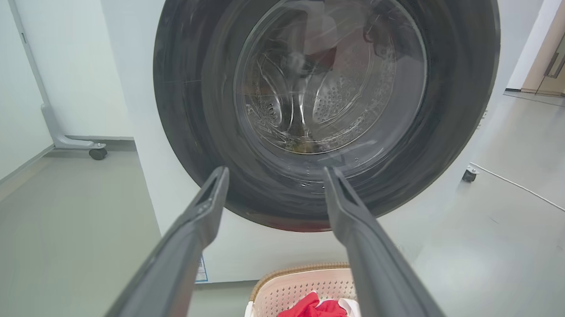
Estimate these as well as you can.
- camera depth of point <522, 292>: 626 millimetres
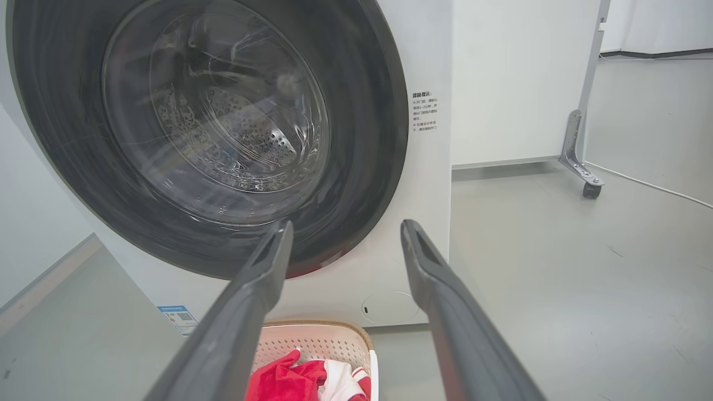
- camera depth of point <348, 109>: 341 millimetres
